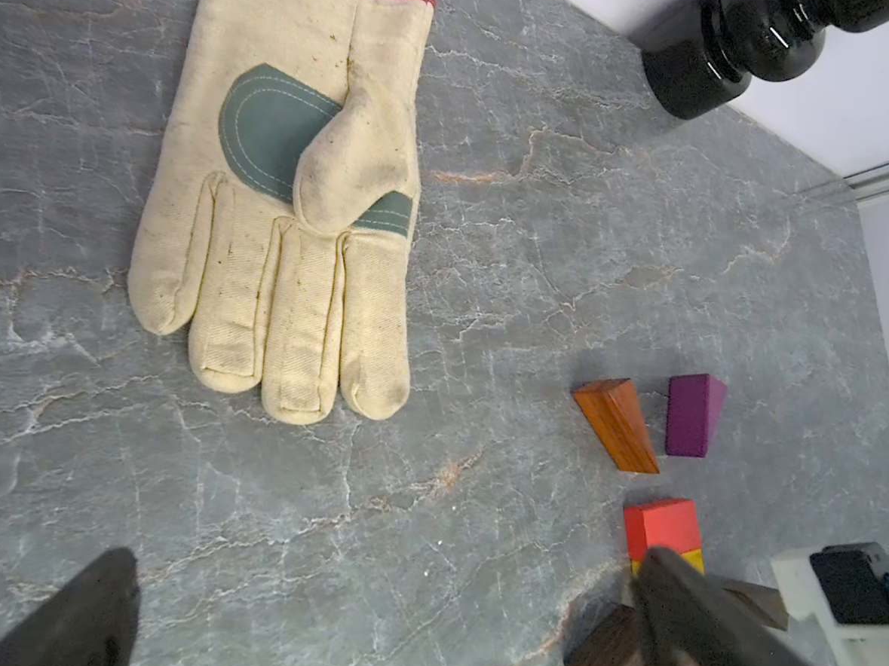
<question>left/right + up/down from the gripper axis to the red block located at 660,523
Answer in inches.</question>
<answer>Right: 7.4 in and down: 7.7 in</answer>
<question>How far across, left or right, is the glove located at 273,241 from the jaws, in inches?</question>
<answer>Left: 2.0 in</answer>
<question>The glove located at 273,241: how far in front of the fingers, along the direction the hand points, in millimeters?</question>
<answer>166 mm</answer>
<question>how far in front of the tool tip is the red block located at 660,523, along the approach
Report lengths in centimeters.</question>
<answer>17.3 cm</answer>
